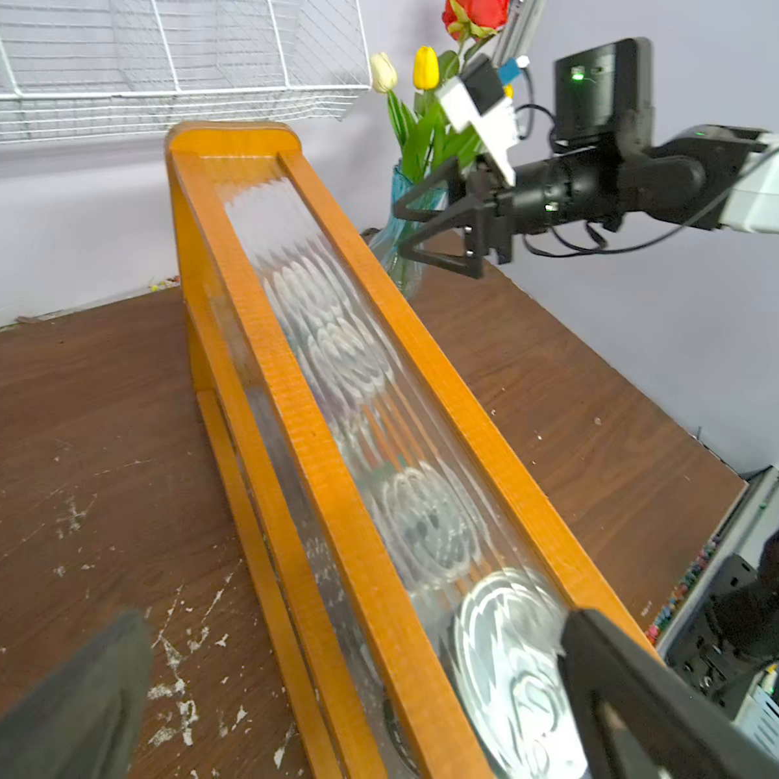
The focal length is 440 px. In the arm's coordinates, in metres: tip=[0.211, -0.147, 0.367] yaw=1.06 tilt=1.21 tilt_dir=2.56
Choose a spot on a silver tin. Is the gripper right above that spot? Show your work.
Silver tin: pixel (508, 623)
Where the gripper would land: (268, 760)
Error right in the picture ≈ 0.083 m
Error up in the picture ≈ 0.027 m
Picture right, in the arm's axes = (cos(yaw), sin(yaw)) = (cos(1.06), sin(1.06)) = (0.489, 0.872)
Picture up, in the arm's axes = (-sin(yaw), cos(yaw)) = (-0.872, 0.489)
Move = error right × picture right + error up × picture up = 0.083 × (0.489, 0.872) + 0.027 × (-0.872, 0.489) = (0.017, 0.086) m
Target = tip + move = (0.211, -0.147) + (0.017, 0.086) = (0.228, -0.061) m
Length of the move = √(0.017² + 0.086²) = 0.088 m
Lined up (within 0.02 m)? 0.088 ≥ 0.02, so no
